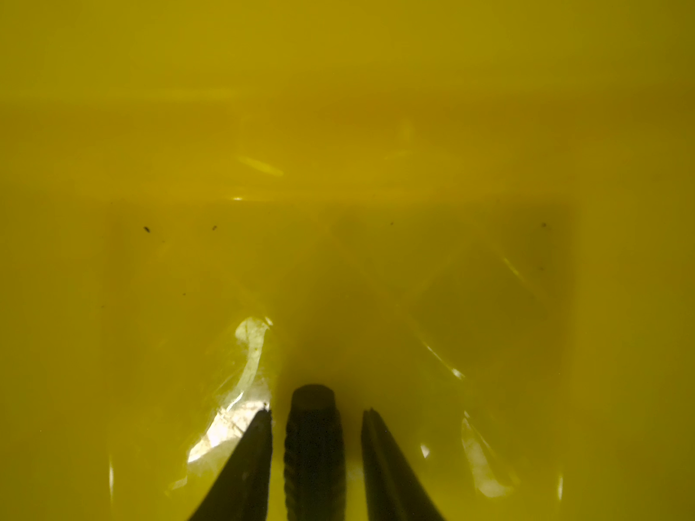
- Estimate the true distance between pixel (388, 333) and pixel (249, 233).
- 0.058 m.
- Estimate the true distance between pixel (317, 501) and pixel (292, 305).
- 0.058 m.
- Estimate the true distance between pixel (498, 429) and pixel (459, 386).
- 0.019 m.
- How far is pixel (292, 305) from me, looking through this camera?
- 0.102 m.
